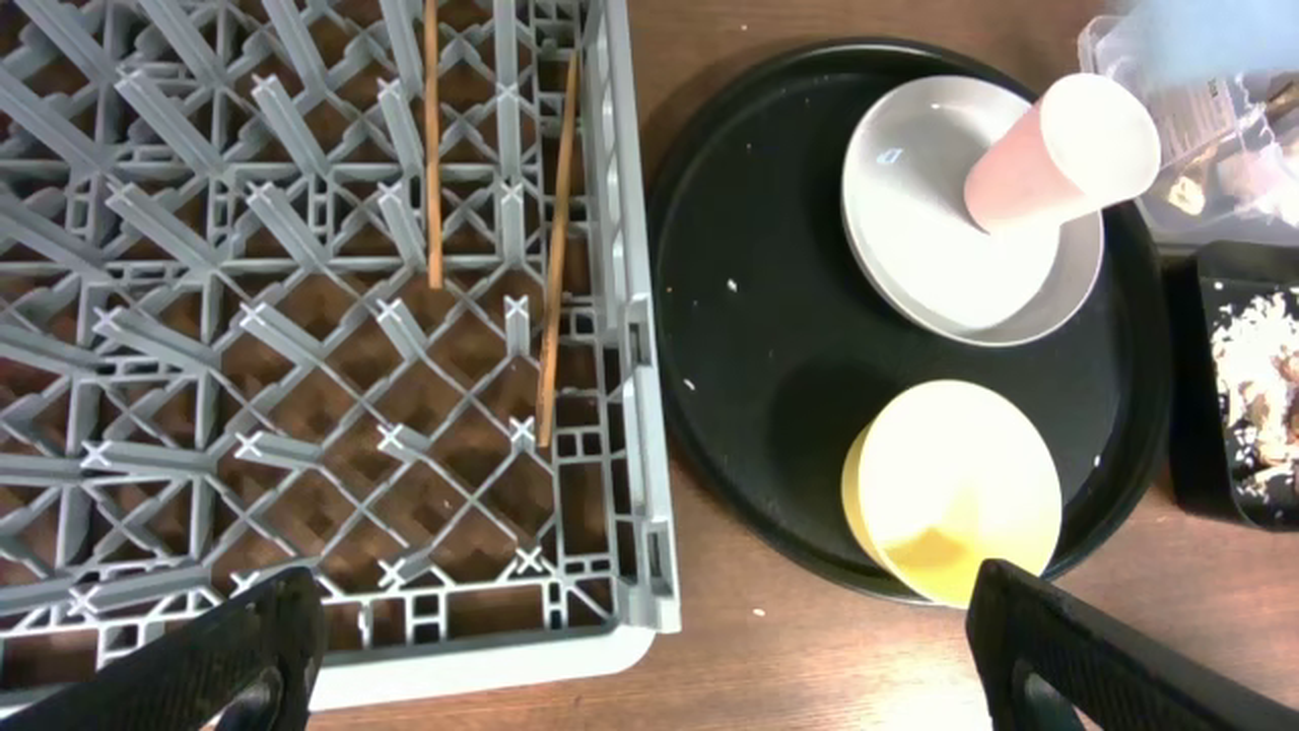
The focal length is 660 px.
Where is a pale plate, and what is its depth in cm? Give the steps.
Location: (924, 234)
Opposite edges: (884, 94), (1041, 336)
Size in pixels = √((1041 − 884)² + (336 − 94)²) = 288 px
Actual size ≈ 18.5 cm
Depth = focal length × actual size / size in pixels = 660 × 18.5 / 288 = 42.4 cm
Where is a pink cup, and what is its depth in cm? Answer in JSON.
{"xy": [1056, 159], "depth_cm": 35.7}
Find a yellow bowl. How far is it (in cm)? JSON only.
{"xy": [954, 488], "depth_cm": 39.5}
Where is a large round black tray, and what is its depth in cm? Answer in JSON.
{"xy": [751, 305], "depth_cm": 40.4}
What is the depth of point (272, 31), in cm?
36.8
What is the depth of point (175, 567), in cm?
30.7
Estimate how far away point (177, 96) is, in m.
0.359
